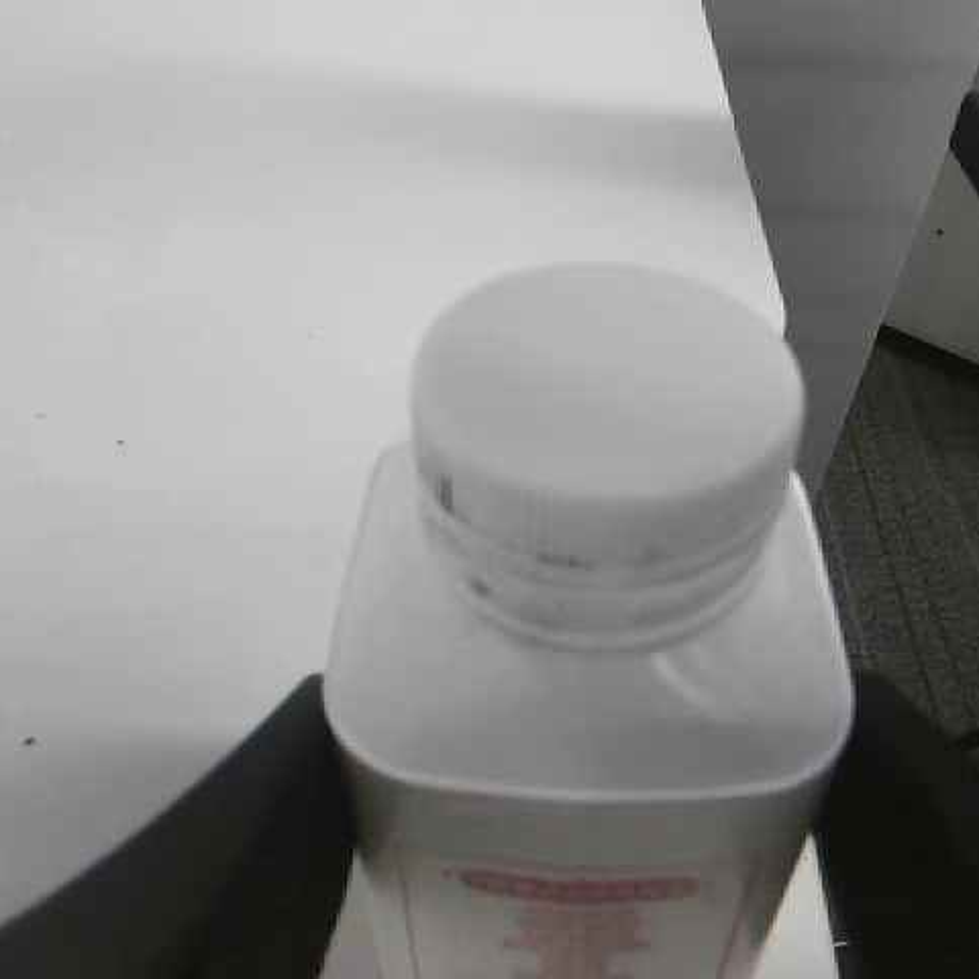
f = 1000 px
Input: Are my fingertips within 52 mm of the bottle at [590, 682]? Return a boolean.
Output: true
